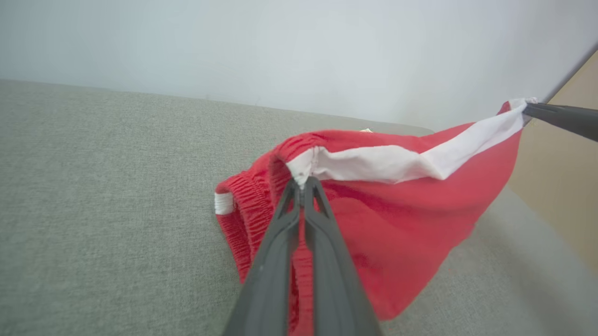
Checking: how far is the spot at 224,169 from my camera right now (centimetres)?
Somewhere near 23 centimetres.
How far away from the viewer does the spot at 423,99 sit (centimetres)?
Roughly 72 centimetres.
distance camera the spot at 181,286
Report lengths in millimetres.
It's 146 millimetres away.
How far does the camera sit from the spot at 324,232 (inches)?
The spot at 324,232 sits about 3 inches away.
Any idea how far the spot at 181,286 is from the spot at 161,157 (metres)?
0.13 metres
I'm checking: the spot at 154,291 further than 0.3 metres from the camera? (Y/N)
N
